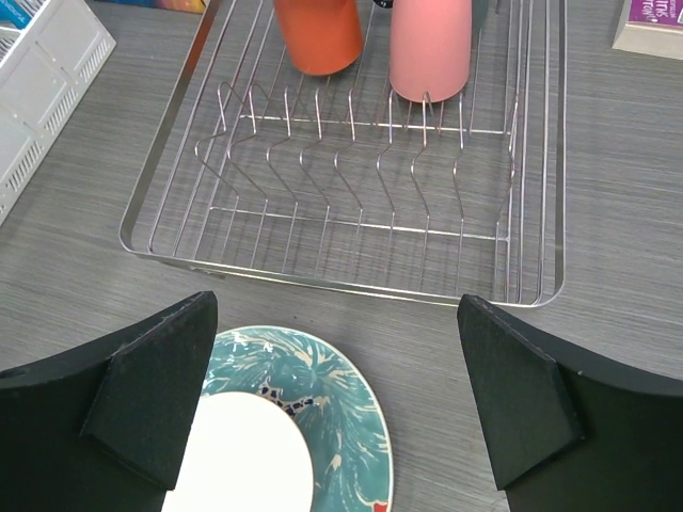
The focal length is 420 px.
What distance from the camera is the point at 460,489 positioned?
31.3 centimetres

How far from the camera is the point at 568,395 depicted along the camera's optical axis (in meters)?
0.076

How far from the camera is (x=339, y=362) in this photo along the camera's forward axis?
1.095 feet

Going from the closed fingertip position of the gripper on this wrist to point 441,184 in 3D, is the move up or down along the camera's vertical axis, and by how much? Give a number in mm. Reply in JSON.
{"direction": "up", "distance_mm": 88}

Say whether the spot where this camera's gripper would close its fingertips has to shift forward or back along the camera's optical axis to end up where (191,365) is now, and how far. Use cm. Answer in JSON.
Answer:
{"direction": "back", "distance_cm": 2.4}

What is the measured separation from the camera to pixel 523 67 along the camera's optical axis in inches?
17.45

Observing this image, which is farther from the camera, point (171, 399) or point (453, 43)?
point (453, 43)

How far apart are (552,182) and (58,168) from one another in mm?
537

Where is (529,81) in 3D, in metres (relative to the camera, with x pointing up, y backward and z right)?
(0.183, -0.435, 0.196)

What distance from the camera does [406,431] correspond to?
0.332 meters

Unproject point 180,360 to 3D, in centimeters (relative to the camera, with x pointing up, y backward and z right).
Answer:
(-3.0, -11.8, -4.6)

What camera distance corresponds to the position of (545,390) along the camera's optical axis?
0.084m

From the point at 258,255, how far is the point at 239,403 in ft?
0.506

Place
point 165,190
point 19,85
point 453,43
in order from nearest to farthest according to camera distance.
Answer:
point 453,43, point 165,190, point 19,85

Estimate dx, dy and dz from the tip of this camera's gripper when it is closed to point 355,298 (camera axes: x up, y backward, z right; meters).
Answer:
(-0.020, -0.227, 0.014)

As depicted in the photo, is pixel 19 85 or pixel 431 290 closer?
pixel 431 290

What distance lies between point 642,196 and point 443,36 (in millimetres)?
230

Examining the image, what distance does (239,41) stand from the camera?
514mm

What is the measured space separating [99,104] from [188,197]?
0.196 meters

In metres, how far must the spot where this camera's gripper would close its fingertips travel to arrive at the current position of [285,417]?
0.167

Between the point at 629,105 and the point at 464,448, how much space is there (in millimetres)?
365

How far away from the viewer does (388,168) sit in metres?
0.421

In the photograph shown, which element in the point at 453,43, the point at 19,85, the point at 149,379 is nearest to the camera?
the point at 149,379

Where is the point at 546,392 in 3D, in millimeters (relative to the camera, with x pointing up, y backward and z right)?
(-27, -83, 41)

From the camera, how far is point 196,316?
130 mm
